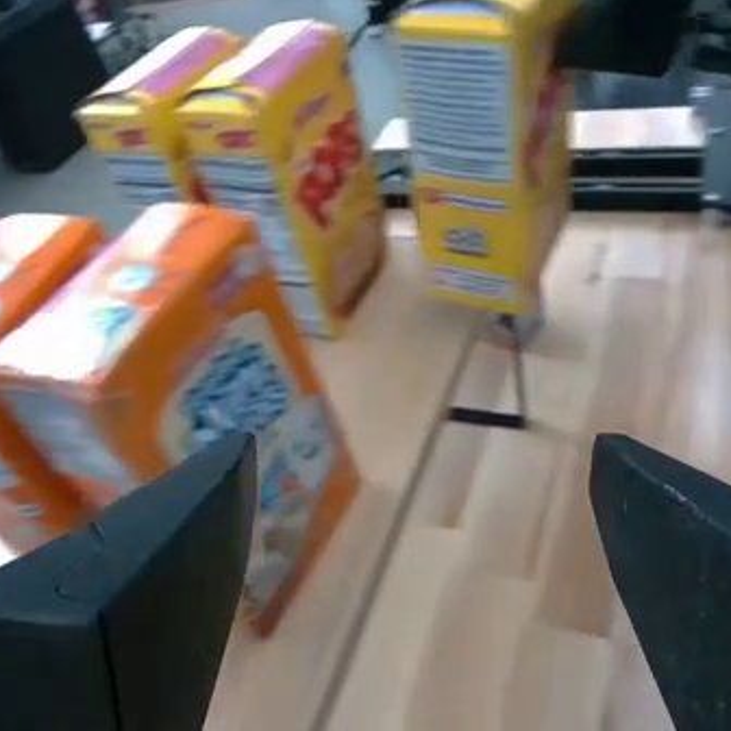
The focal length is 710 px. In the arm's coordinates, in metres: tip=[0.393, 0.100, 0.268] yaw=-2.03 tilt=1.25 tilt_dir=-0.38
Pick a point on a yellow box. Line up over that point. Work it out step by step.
Yellow box: pixel (270, 120)
Going straight down, the gripper lands: below the picture
Gap right in the picture ≈ -0.050 m
Gap up in the picture ≈ 0.189 m
Picture right, in the arm's axes = (cos(yaw), sin(yaw)) = (cos(-2.03), sin(-2.03)) = (-0.443, -0.896)
Picture up, in the arm's axes = (-sin(yaw), cos(yaw)) = (0.896, -0.443)
Move = gap right * picture right + gap up * picture up = -0.050 * (-0.443, -0.896) + 0.189 * (0.896, -0.443) = (0.191, -0.039) m
Goal = tip + move = (0.393, 0.100) + (0.191, -0.039) = (0.584, 0.061) m
Distance to move = sqrt(0.191^2 + (-0.039)^2) = 0.195 m
Lined up to begin with (within 0.02 m)? 0.195 >= 0.02, so no
